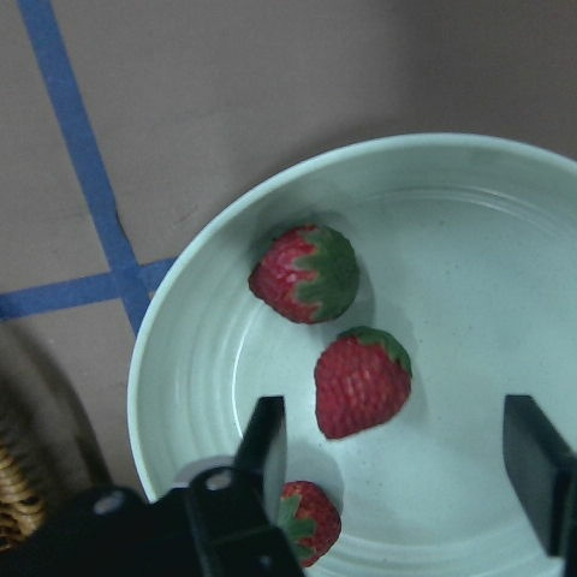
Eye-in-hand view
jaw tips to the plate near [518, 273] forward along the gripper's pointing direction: 37 millimetres.
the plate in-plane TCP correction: Right by 42 millimetres and up by 36 millimetres.
